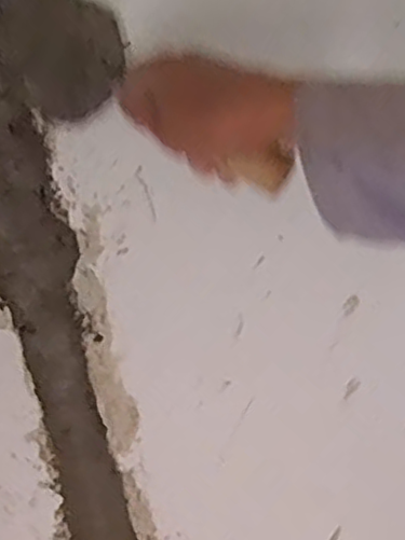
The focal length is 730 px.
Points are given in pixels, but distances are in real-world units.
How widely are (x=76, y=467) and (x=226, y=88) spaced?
0.409 meters

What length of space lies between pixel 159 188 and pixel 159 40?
0.111 m

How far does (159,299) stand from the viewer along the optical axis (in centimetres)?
63.9

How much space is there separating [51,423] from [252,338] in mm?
209

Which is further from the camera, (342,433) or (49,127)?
(342,433)

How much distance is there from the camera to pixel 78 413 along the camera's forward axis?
679 mm

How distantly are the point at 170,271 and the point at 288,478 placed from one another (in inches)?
9.92

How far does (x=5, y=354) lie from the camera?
652 mm

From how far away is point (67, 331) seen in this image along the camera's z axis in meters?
0.647

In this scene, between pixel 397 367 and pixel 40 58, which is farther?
pixel 397 367

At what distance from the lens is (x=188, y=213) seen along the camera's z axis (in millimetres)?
612

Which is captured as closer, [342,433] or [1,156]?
[1,156]

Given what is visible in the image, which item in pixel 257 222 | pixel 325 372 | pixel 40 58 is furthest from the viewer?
pixel 325 372

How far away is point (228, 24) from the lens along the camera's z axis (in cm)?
55.6

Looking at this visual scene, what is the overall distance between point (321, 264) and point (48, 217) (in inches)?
9.23

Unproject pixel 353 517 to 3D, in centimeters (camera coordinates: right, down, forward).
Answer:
(16.0, 26.2, 74.3)

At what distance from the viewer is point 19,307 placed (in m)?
0.637

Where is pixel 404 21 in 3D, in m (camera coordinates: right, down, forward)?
(0.148, -0.181, 0.559)

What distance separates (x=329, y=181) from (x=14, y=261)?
296 millimetres

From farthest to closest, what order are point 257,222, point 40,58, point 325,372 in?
1. point 325,372
2. point 257,222
3. point 40,58

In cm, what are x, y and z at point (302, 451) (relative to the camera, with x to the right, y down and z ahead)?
(9.9, 18.0, 70.4)

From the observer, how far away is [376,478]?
0.726 meters

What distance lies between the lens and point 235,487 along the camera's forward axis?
0.716 metres
